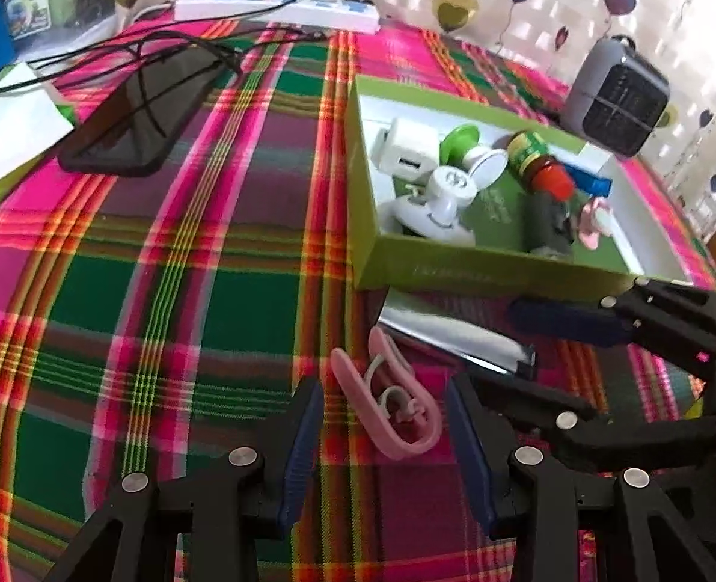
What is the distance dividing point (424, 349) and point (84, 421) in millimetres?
138

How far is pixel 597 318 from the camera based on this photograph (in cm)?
13.5

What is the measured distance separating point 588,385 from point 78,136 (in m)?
0.328

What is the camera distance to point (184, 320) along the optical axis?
5.34 inches

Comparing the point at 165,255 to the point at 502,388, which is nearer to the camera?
the point at 502,388

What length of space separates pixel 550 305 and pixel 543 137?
17.3 centimetres

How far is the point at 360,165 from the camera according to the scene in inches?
6.52

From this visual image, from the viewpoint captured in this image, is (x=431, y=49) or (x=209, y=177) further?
(x=431, y=49)

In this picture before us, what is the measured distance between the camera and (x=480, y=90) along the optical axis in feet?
1.118

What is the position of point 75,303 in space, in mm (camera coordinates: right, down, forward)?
(-122, 6, 125)

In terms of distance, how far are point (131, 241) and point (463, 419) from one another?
156mm

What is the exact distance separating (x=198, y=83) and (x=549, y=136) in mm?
270

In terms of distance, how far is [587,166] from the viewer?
27.3 centimetres

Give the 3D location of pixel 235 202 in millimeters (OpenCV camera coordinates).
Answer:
(-61, -44, 174)

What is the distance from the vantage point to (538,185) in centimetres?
22.2

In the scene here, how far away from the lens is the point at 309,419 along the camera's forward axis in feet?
0.317

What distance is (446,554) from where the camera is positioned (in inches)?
4.18

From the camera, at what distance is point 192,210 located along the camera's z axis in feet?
0.543

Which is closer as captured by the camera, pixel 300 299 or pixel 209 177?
pixel 300 299

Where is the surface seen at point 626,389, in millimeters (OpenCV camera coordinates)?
(151, 57, 165)

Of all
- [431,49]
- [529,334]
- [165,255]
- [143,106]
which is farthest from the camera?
[431,49]

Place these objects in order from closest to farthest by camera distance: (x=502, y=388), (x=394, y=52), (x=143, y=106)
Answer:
(x=502, y=388)
(x=143, y=106)
(x=394, y=52)

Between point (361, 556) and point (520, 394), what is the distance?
0.081 m
